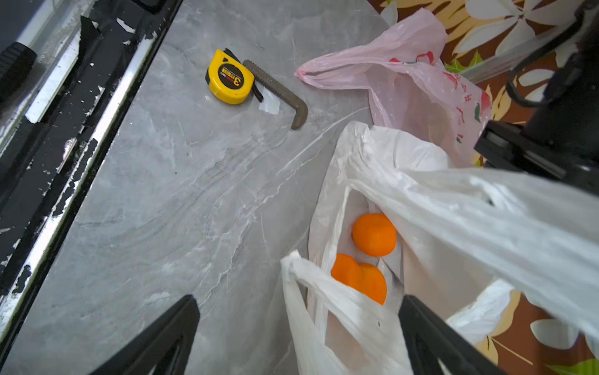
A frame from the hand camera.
The gripper needs to line up with the grey L-shaped metal bar at pixel (x=278, y=91); what side-to-side move does that take?
left by 0.035 meters
What's the spacing between the jaw tips and the yellow tape measure at pixel (x=230, y=76)?
about 0.286 meters
Would the hand remain short of the grey L-shaped metal bar at pixel (x=278, y=91) following a 0.1 meters forward move along its axis?
yep
